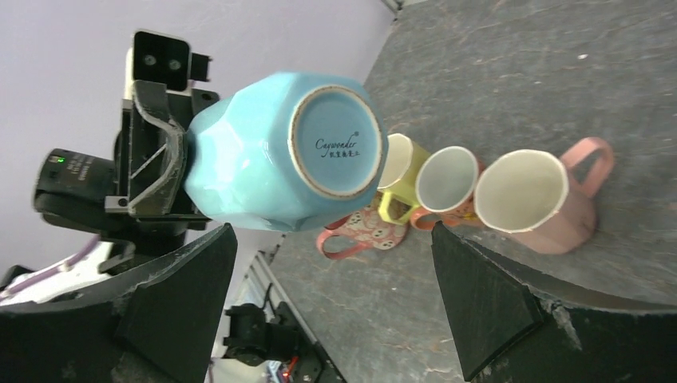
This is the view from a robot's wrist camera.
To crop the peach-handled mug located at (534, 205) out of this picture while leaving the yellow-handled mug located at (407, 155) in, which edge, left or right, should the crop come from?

Right

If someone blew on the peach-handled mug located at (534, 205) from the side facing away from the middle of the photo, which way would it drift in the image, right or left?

Left

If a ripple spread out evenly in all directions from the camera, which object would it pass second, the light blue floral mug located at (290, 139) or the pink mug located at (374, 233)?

The pink mug

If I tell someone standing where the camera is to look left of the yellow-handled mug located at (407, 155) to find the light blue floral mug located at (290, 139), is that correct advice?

Yes

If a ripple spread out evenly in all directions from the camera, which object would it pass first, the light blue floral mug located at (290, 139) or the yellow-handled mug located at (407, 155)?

The light blue floral mug

